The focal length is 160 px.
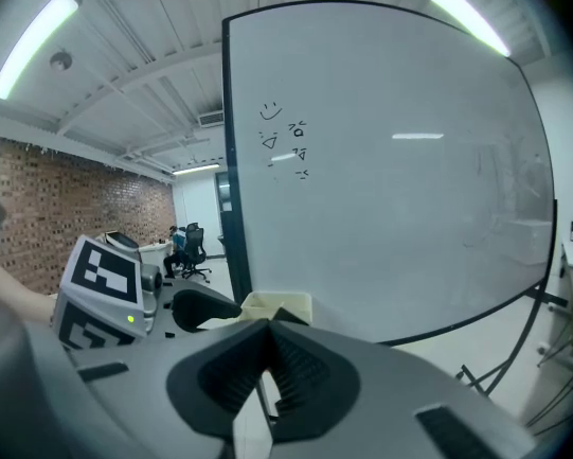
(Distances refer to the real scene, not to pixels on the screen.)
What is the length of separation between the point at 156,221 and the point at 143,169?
1.24 metres

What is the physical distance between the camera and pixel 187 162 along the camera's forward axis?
327.6 centimetres

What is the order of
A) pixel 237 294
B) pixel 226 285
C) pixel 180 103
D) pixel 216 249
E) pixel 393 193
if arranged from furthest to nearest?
pixel 216 249 → pixel 226 285 → pixel 180 103 → pixel 237 294 → pixel 393 193

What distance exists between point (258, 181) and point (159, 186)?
4485 mm

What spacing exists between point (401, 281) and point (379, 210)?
14.3 centimetres

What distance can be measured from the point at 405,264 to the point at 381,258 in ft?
0.17

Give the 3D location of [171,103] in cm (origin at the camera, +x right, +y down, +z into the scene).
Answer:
(-151.7, -175.3, 152.6)

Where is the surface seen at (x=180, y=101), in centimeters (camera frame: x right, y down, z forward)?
(-141.5, -181.3, 159.8)

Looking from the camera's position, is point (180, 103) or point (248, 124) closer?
point (248, 124)

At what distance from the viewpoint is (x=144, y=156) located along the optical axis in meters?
2.28

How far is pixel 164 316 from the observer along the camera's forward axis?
0.12 m

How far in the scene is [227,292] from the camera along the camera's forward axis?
2297 millimetres

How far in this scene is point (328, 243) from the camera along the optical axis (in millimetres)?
274

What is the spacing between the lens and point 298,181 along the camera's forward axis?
0.27m

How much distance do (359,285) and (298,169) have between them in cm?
23.6

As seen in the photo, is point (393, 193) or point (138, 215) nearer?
point (393, 193)

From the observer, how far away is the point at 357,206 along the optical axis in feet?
0.86

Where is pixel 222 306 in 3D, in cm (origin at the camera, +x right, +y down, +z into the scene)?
(-8.4, 10.5, 19.1)

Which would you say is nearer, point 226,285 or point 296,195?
point 296,195

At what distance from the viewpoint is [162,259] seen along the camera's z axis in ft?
8.59

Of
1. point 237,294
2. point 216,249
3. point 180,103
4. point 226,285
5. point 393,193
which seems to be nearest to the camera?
point 393,193

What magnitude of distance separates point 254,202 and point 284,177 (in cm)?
6.9

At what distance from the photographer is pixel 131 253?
0.11 meters
